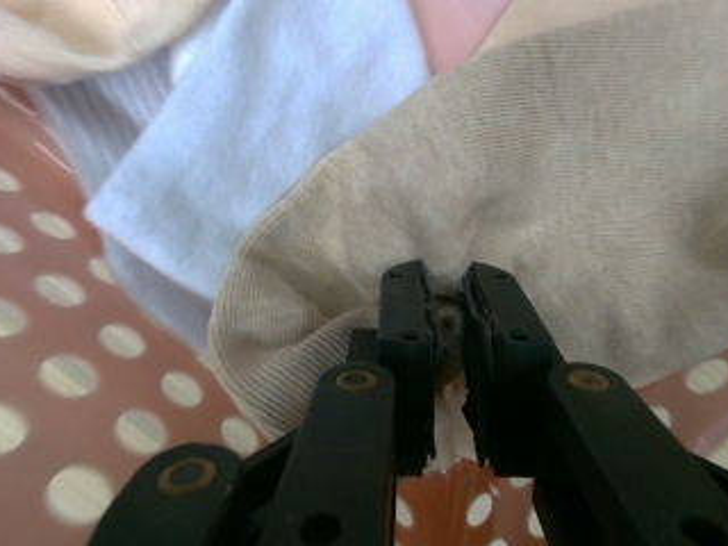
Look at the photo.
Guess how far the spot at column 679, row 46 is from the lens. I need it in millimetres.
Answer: roughly 99 mm
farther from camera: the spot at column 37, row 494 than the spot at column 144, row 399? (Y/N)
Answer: N
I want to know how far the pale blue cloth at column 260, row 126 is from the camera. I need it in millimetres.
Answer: roughly 103 mm
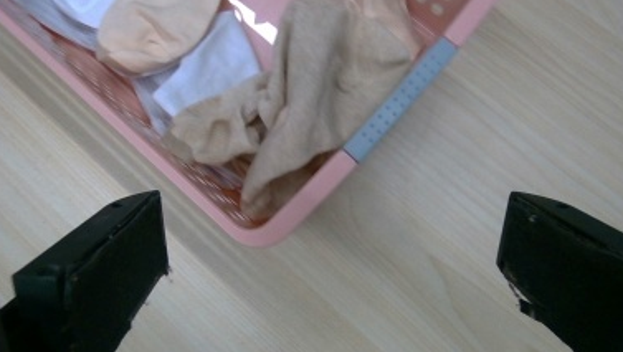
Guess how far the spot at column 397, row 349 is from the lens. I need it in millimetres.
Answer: roughly 236 mm
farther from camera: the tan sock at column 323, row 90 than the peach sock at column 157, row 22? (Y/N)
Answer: N
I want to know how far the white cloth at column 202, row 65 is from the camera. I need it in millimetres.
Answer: roughly 239 mm
